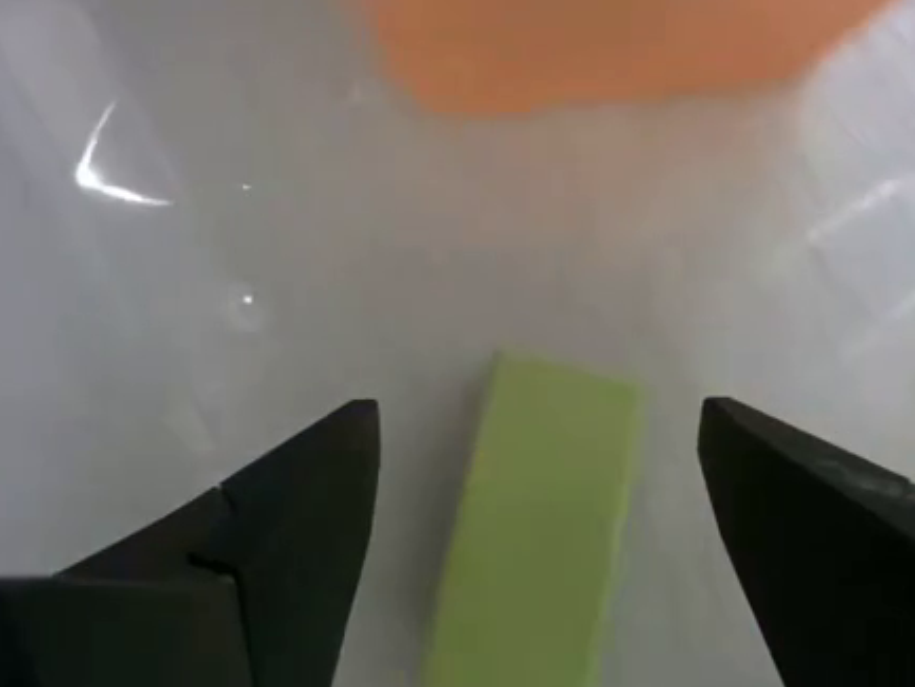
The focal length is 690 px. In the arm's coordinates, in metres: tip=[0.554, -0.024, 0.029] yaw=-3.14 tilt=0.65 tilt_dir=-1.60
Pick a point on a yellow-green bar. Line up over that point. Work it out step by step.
Yellow-green bar: at (535, 514)
Going straight down, the gripper lands at: (553, 448)
Gap right in the picture ≈ -0.003 m
Gap up in the picture ≈ -0.011 m
Picture right, in the arm's axes = (cos(yaw), sin(yaw)) = (cos(-3.14), sin(-3.14)) = (-1.000, -0.002)
Picture up, in the arm's axes = (-sin(yaw), cos(yaw)) = (0.002, -1.000)
Move = gap right * picture right + gap up * picture up = -0.003 * (-1.000, -0.002) + (-0.011) * (0.002, -1.000) = (0.003, 0.011) m
New position = tip + move = (0.554, -0.024) + (0.003, 0.011) = (0.557, -0.013) m
Length of the move = sqrt(0.003^2 + 0.011^2) = 0.011 m
Lined up already (within 0.02 m)? 0.011 < 0.02, so yes
